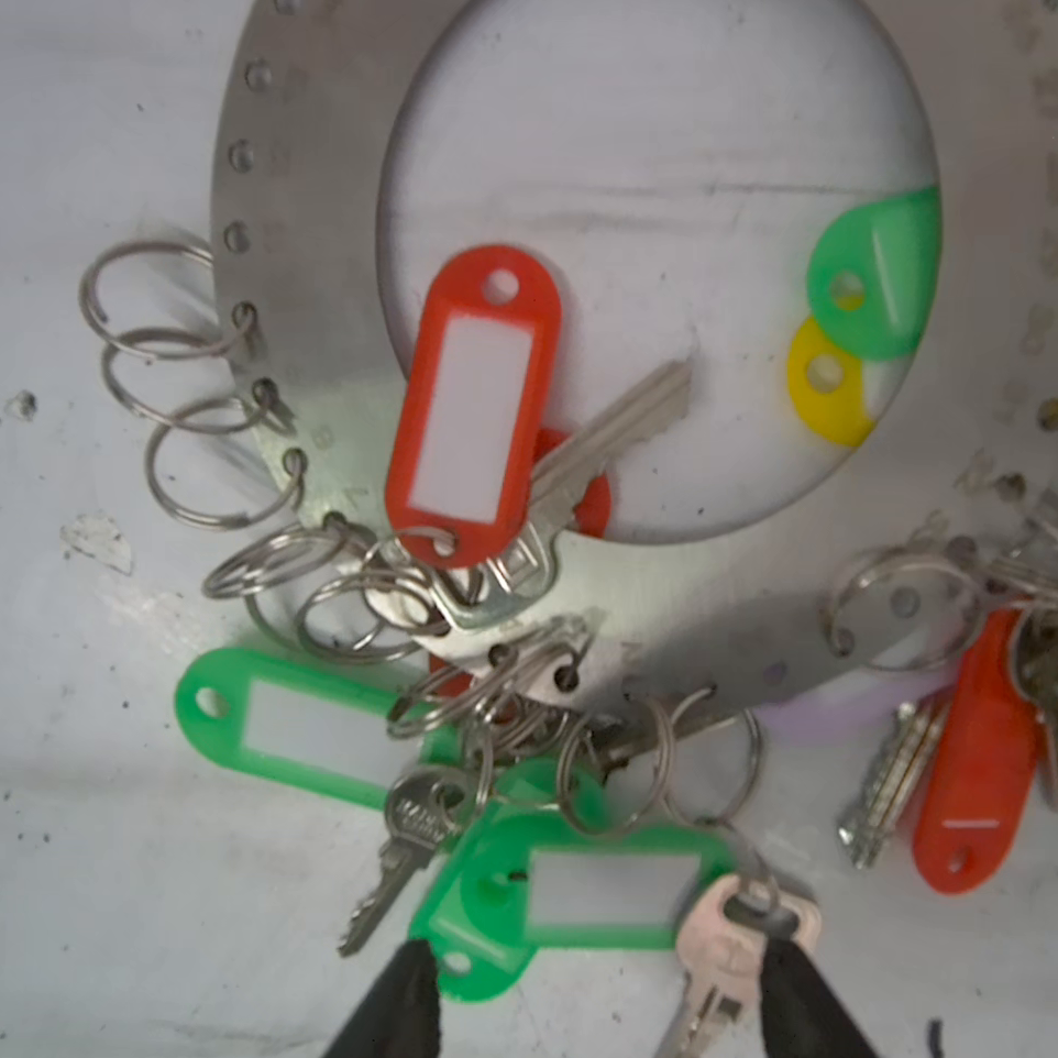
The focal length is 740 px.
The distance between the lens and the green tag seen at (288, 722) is 124 mm.
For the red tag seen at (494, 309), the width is 21 mm.
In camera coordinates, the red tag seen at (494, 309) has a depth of 116 mm.
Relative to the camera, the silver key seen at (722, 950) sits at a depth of 130 mm.
